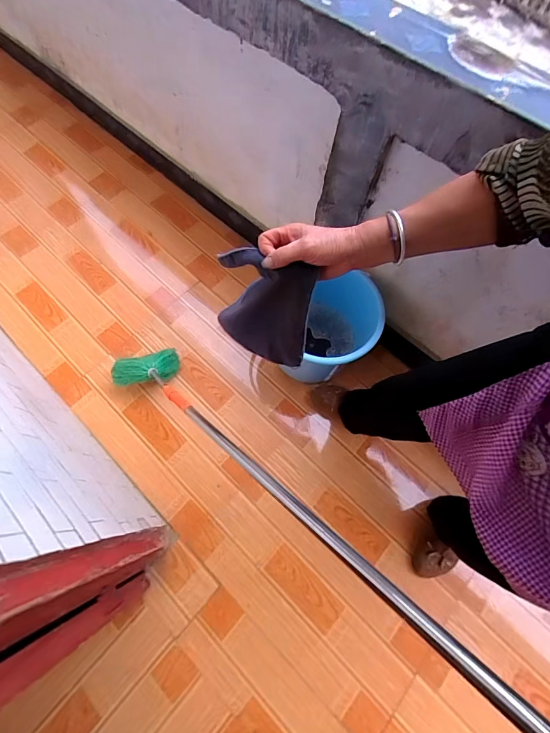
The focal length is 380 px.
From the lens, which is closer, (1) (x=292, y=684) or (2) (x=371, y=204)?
(2) (x=371, y=204)

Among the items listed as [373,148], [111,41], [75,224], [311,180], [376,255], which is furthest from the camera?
[75,224]

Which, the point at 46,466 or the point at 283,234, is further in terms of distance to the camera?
the point at 46,466

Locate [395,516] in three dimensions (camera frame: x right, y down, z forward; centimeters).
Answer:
(33.7, 40.8, 115.1)

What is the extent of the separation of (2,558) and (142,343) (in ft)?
3.166

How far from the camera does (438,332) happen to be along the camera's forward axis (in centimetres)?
107.3

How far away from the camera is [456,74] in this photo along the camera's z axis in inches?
22.48

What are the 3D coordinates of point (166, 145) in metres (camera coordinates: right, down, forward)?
(-0.429, -0.879, 1.386)

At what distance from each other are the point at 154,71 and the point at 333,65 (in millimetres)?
780

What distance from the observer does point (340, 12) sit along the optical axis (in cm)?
59.9

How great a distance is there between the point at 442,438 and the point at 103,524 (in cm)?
62.3

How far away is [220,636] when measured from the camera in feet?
3.439

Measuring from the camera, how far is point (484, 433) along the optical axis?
64.6 cm

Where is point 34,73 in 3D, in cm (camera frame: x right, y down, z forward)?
(-133.5, -163.6, 188.7)

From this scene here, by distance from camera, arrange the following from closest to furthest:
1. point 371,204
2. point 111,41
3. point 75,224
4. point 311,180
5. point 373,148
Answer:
1. point 373,148
2. point 371,204
3. point 311,180
4. point 111,41
5. point 75,224

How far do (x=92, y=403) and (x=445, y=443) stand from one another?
1.015 meters

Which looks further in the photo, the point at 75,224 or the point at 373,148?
the point at 75,224

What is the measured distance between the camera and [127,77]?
4.190ft

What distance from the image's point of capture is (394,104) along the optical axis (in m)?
0.653

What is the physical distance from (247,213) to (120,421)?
2.709ft

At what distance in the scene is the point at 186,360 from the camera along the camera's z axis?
127.2 cm

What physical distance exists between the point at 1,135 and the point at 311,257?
204.2cm

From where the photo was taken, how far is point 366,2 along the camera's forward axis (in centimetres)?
61.0
